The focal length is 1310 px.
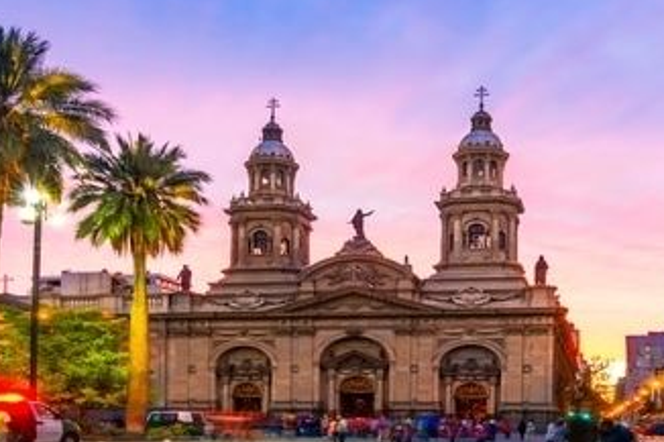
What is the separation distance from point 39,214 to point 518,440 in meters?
46.9

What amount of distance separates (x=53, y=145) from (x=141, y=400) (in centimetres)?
1945

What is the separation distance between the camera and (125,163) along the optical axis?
5698cm

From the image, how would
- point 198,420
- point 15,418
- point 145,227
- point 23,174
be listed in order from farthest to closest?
point 198,420
point 145,227
point 23,174
point 15,418

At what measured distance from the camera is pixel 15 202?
126 ft

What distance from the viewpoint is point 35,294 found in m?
40.0

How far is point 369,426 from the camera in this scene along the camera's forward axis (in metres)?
77.9

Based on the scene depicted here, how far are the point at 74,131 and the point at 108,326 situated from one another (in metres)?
40.2

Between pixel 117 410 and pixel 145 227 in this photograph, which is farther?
pixel 117 410

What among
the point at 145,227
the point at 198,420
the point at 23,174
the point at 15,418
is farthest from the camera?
the point at 198,420

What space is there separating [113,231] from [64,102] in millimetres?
16001

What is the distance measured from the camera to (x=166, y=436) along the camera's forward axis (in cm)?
5785

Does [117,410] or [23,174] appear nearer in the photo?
[23,174]

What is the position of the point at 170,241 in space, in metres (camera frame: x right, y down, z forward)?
(-7.14, 0.90, 57.86)

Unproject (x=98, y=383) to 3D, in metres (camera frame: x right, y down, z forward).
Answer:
(-13.45, 9.39, 75.83)

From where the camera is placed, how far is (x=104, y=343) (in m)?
76.8

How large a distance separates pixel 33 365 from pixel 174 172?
18643mm

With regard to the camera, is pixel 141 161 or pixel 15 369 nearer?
pixel 141 161

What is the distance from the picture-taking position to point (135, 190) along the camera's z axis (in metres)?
56.9

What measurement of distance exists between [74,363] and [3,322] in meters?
5.50

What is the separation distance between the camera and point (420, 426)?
234ft

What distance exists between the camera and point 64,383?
75.2 m

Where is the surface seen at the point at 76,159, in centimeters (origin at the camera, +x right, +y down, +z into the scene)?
(-767, -183, 3928)
